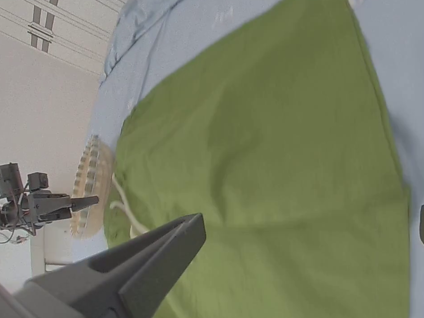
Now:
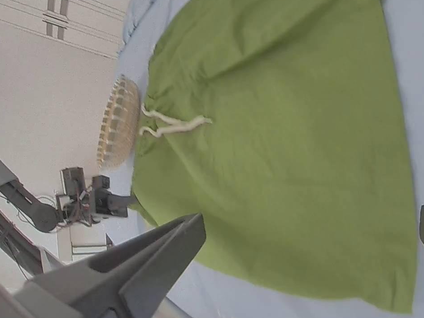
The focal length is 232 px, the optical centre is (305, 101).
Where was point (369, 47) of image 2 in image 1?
[384, 278]
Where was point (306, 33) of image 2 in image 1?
[305, 227]
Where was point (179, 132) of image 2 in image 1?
hidden
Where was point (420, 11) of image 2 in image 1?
out of view
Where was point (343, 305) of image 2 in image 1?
out of view
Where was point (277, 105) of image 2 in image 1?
[267, 289]
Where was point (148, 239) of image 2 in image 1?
on the gripper
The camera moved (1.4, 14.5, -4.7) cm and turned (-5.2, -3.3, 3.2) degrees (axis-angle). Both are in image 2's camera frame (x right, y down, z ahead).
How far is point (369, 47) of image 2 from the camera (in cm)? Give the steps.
Match in image 1: (384, 278)
Lens distortion: too large to triangulate
Estimated depth ≈ 18.0 cm
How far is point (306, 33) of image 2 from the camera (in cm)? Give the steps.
Match in image 1: (305, 227)
Lens distortion: too large to triangulate
Estimated depth ≈ 21.7 cm
